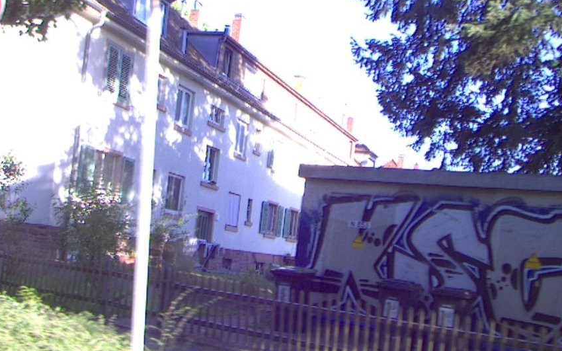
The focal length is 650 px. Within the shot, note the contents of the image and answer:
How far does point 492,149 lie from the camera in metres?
18.8

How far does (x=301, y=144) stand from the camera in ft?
106

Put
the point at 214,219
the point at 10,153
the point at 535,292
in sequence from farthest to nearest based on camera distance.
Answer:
1. the point at 214,219
2. the point at 10,153
3. the point at 535,292

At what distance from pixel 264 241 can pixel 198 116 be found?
7968 millimetres

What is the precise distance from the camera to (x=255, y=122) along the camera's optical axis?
27.3 meters

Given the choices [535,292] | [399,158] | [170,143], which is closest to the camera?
[535,292]

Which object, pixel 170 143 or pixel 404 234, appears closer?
pixel 404 234

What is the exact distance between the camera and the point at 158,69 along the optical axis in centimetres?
388

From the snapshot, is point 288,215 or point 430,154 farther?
point 288,215

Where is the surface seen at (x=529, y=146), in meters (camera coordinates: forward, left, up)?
(16.86, -6.26, 0.67)

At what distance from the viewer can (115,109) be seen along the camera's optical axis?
18.6m

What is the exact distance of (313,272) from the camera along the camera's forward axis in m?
10.7

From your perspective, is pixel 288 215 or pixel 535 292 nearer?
pixel 535 292

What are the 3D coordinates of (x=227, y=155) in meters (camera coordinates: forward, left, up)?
(25.13, 2.07, 0.70)

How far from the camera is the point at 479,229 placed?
387 inches

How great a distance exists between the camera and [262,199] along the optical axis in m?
28.4

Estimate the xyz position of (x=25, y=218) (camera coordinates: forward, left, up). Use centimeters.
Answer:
(1521, 601, -97)

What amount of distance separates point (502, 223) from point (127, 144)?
12434mm

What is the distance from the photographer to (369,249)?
10681 millimetres

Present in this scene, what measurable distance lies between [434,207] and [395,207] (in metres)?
0.62

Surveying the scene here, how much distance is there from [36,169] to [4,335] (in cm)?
1270

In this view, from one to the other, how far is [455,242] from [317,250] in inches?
94.0

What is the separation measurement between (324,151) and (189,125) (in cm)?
1273
